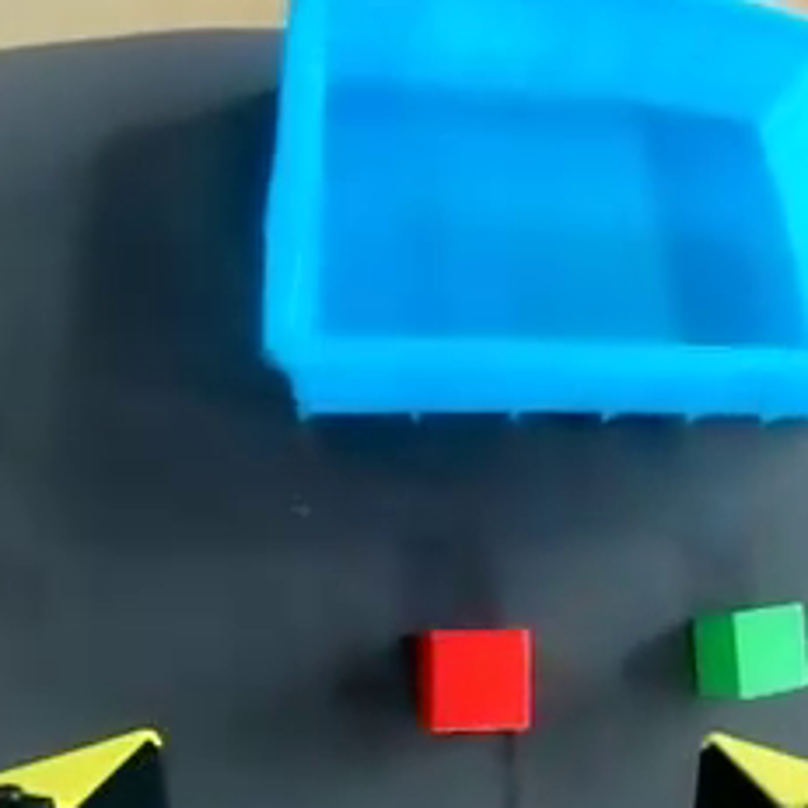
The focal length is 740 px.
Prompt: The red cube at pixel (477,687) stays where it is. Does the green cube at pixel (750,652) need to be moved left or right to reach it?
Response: Left

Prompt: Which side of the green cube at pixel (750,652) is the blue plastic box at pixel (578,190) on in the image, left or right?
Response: Left

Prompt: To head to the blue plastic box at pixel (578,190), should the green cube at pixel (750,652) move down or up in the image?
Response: Up

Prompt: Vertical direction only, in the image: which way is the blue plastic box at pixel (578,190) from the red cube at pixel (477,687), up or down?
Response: Up

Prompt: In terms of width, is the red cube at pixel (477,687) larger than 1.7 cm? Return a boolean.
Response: True

